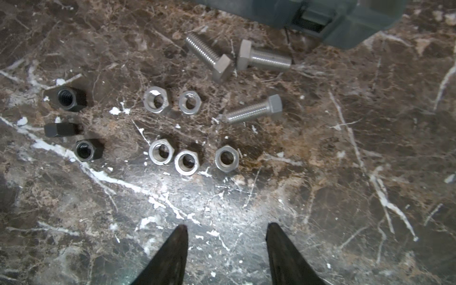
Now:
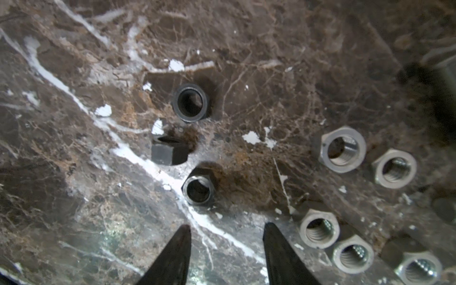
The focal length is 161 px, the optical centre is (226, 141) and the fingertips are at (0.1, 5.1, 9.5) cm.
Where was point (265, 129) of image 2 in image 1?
[121, 103]
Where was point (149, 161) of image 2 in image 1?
[57, 145]
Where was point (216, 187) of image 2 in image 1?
[101, 148]
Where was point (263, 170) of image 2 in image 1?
[128, 129]
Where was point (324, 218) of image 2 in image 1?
[160, 143]
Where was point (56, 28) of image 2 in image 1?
out of view
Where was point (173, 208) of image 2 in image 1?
[80, 173]
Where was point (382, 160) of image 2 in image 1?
[181, 99]
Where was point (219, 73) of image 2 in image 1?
[85, 79]
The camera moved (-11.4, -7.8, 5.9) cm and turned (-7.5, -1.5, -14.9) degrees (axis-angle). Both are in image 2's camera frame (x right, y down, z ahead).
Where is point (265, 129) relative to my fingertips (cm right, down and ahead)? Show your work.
Same point in image 1: (121, 103)
Lens distortion: small
Without the rotation = (121, 103) rotated by (7.5, 1.5, 14.9) degrees = (138, 54)
Shift in x = 138 - 265 = -127 px
Pixels from centre = 138 - 226 = -88 px
Depth = (focal length * move right - pixels from centre * move ahead) / shift = (161 * (-11.4) - (-88) * 5.9) / (-127) = (-1835.4 - (-519.2)) / (-127) = -1316.2 / (-127) = 10.4 cm
Right of the camera = (x - centre x) * depth / focal length = (265 - 226) * 10.4 / 161 = 2.5 cm
Down from the camera = (y - centre y) * depth / focal length = (129 - 141) * 10.4 / 161 = -0.8 cm
Offset = (right, down, depth) - fingertips = (2.5, -0.8, 10.4) - (0.1, 5.1, 9.5) = (2.4, -5.9, 0.9) cm
Would the fingertips close on that exact spot? no
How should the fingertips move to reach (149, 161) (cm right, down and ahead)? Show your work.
Same point in image 1: (57, 145)
Lens distortion: small
Without the rotation = (57, 145) rotated by (7.5, 1.5, 14.9) degrees = (69, 81)
Shift in x = 69 - 149 = -80 px
Pixels from centre = 69 - 226 = -157 px
Depth = (focal length * move right - pixels from centre * move ahead) / shift = (161 * (-11.4) - (-157) * 5.9) / (-80) = (-1835.4 - (-926.3)) / (-80) = -909.1 / (-80) = 11.4 cm
Right of the camera = (x - centre x) * depth / focal length = (149 - 226) * 11.4 / 161 = -5.5 cm
Down from the camera = (y - centre y) * depth / focal length = (161 - 141) * 11.4 / 161 = 1.4 cm
Offset = (right, down, depth) - fingertips = (-5.5, 1.4, 11.4) - (0.1, 5.1, 9.5) = (-5.6, -3.7, 1.9) cm
Would the fingertips close on that exact spot? no
